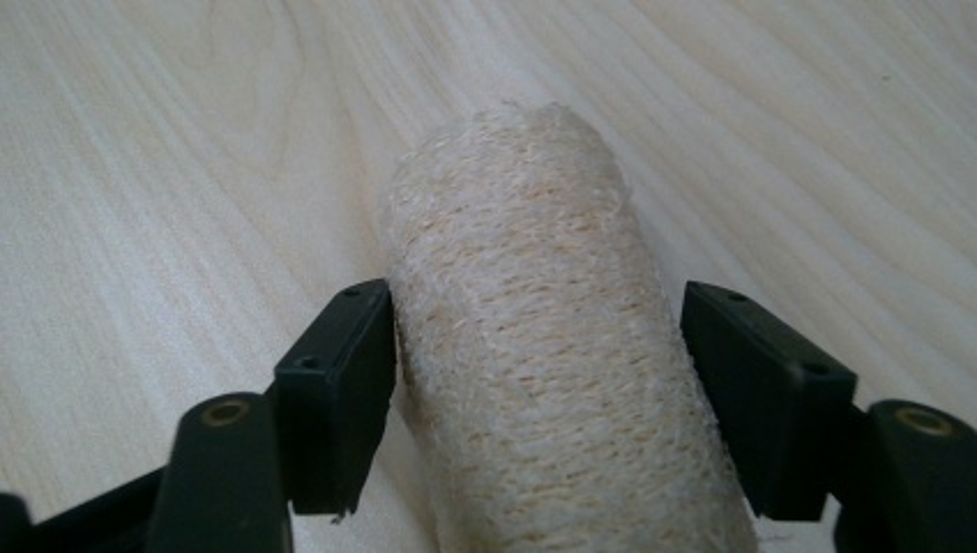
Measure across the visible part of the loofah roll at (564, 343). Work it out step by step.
Physical size ≈ 4.2 cm
Endpoints: (409, 378), (672, 319)
Apparent size = sqrt((672 - 409)^2 + (378 - 319)^2) = 270 px
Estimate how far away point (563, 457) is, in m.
0.066
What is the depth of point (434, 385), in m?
0.076
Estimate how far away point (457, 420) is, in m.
0.072
